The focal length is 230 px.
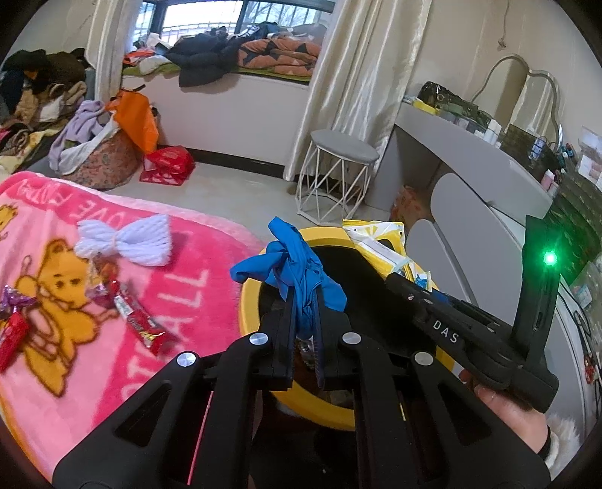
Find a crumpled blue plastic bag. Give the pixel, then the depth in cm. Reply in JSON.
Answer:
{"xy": [297, 271], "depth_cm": 12.5}

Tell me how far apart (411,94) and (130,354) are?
1535 mm

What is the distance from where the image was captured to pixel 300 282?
120mm

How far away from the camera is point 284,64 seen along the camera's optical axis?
1012 millimetres

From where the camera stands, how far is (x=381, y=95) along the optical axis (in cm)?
100.9

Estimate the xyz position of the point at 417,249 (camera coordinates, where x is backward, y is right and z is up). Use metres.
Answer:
(-0.752, 0.413, -0.037)

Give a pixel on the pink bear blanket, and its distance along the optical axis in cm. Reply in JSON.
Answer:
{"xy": [188, 278], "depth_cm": 23.8}

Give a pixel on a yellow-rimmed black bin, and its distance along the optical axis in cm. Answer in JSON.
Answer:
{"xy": [248, 301], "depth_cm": 21.2}

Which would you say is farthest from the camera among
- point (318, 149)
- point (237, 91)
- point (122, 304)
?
point (237, 91)

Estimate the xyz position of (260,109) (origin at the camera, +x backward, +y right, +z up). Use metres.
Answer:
(-1.209, -0.237, 0.771)

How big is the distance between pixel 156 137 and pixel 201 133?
0.30 m

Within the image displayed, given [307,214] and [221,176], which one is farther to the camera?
[221,176]

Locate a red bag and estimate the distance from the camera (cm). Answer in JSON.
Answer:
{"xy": [167, 169], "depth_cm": 118.4}

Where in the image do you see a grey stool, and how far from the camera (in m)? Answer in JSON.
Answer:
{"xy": [345, 146], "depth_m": 1.018}

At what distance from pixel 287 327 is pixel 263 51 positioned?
1.42 m

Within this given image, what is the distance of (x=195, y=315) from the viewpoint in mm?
210

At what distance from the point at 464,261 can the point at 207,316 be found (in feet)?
1.99

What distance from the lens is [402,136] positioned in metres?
1.17

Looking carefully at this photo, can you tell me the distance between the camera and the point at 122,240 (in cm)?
21.7

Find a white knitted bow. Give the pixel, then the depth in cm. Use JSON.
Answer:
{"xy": [128, 240], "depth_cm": 21.9}

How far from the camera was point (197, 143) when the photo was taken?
1.35 meters

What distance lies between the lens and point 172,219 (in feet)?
0.96
